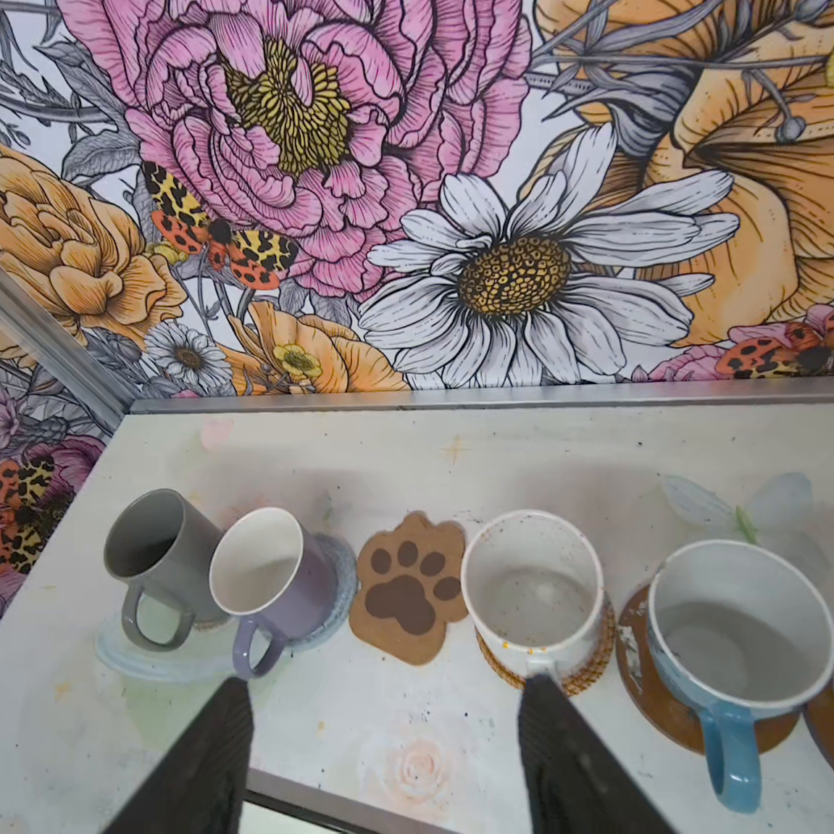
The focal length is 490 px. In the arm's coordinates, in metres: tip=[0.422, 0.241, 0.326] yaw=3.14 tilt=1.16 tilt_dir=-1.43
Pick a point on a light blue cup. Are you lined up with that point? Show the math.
Light blue cup: pixel (743, 639)
Going straight down, the gripper lands at: (523, 798)
Gap right in the image ≈ 0.159 m
Gap up in the image ≈ 0.074 m
Image right, in the arm's axes = (cos(yaw), sin(yaw)) = (cos(3.14), sin(3.14)) = (-1.000, 0.002)
Image up, in the arm's axes = (-sin(yaw), cos(yaw)) = (-0.002, -1.000)
Move = gap right × image right + gap up × image up = 0.159 × (-1.000, 0.002) + 0.074 × (-0.002, -1.000) = (-0.159, -0.074) m
New position = tip + move = (0.422, 0.241) + (-0.159, -0.074) = (0.263, 0.167) m
Length of the move = √((-0.159)² + (-0.074)²) = 0.175 m
Lined up (within 0.02 m)? 0.175 ≥ 0.02, so no
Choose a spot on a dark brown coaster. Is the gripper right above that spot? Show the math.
Dark brown coaster: pixel (671, 717)
Going straight down, the gripper lands at: (523, 798)
Gap right in the image ≈ 0.106 m
Gap up in the image ≈ 0.038 m
Image right, in the arm's axes = (cos(yaw), sin(yaw)) = (cos(3.14), sin(3.14)) = (-1.000, 0.002)
Image up, in the arm's axes = (-sin(yaw), cos(yaw)) = (-0.002, -1.000)
Move = gap right × image right + gap up × image up = 0.106 × (-1.000, 0.002) + 0.038 × (-0.002, -1.000) = (-0.106, -0.038) m
New position = tip + move = (0.422, 0.241) + (-0.106, -0.038) = (0.316, 0.203) m
Length of the move = √((-0.106)² + (-0.038)²) = 0.113 m
Lined up (within 0.02 m)? 0.113 ≥ 0.02, so no
